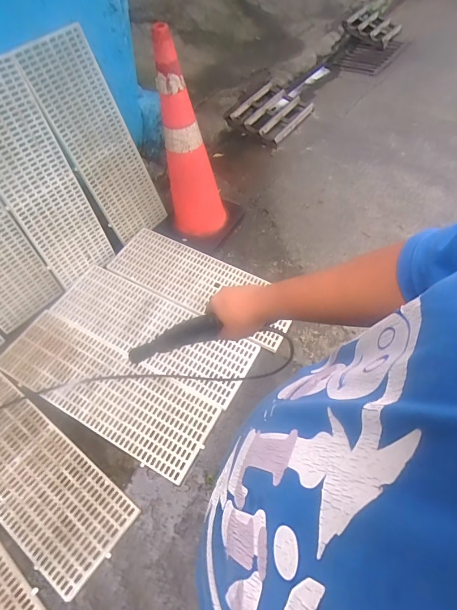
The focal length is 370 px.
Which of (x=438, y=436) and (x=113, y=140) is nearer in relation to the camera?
(x=438, y=436)

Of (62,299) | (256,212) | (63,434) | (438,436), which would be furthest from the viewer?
(256,212)

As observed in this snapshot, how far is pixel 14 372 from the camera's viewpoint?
5.029 feet

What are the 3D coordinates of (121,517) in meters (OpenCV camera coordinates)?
(-0.353, 0.699, 1.248)

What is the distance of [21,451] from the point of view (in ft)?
4.525

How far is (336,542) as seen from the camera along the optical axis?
0.616 ft

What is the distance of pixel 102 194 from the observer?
5.955ft

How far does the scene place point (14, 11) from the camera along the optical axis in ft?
4.312

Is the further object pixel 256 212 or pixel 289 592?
pixel 256 212

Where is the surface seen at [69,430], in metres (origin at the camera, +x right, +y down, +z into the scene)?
(-0.594, 0.465, 1.408)

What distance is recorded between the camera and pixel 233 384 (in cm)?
148.2

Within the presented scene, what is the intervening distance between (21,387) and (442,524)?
1.643 metres

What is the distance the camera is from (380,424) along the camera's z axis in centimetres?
19.9

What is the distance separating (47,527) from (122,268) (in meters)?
1.100

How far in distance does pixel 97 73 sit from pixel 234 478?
6.041ft

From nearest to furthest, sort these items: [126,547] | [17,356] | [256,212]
[126,547], [17,356], [256,212]

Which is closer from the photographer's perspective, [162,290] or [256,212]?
[162,290]

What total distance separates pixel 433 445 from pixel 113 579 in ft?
4.439

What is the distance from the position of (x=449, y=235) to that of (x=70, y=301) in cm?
167.1

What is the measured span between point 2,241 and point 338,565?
172.1 cm

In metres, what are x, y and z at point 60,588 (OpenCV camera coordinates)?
(-0.509, 0.859, 1.157)

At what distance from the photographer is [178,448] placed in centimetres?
137.9

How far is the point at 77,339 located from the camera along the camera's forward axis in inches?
64.04
